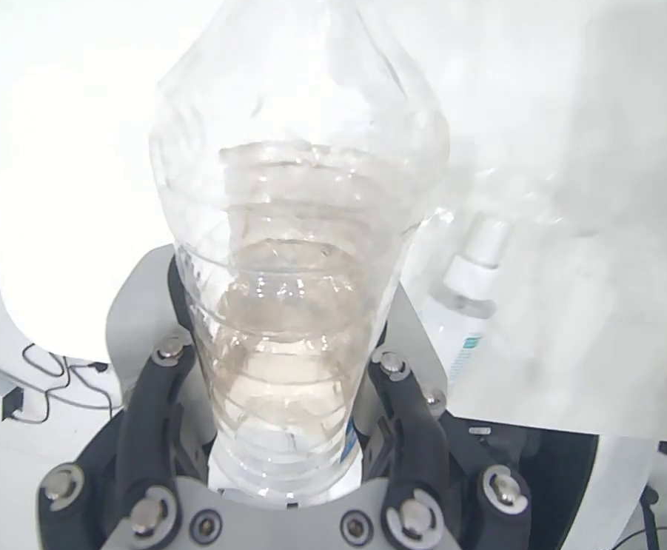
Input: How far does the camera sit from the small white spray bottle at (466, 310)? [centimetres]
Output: 20.8
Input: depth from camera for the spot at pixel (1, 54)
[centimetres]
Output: 19.1
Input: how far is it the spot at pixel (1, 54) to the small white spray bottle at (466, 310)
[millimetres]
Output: 334
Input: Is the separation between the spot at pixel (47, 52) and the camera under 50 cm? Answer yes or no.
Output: yes
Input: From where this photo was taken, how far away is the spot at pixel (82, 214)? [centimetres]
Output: 23.0
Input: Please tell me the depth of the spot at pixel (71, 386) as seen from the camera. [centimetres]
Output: 104.2
